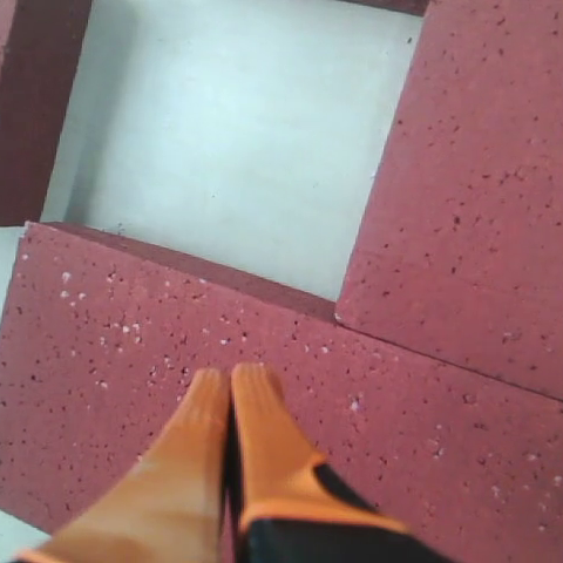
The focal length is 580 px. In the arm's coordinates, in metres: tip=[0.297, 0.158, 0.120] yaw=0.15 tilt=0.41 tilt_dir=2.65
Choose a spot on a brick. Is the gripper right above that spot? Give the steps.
Brick: at (497, 469)
Spot straight below the gripper: (311, 325)
Gap right in the picture ≈ 0.060 m
Gap up in the picture ≈ -0.042 m
Picture right, in the arm's axes = (cos(yaw), sin(yaw)) = (cos(0.15), sin(0.15)) = (0.989, 0.149)
Picture up, in the arm's axes = (-sin(yaw), cos(yaw)) = (-0.149, 0.989)
Move = gap right × picture right + gap up × picture up = 0.060 × (0.989, 0.149) + (-0.042) × (-0.149, 0.989) = (0.066, -0.033) m
Goal = tip + move = (0.297, 0.158) + (0.066, -0.033) = (0.363, 0.125) m
Length of the move = √(0.066² + (-0.033)²) = 0.074 m
Lined up (within 0.02 m)? 0.074 ≥ 0.02, so no
